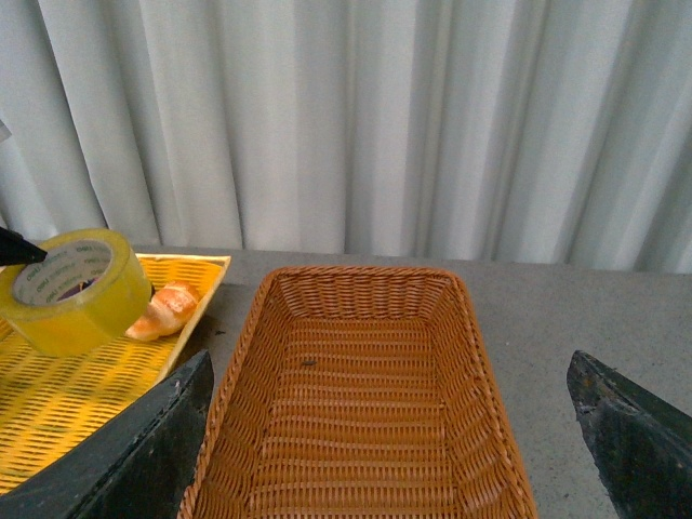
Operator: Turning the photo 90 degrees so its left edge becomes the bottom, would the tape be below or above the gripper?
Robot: below
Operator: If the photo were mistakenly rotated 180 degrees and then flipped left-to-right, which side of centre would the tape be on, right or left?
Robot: left
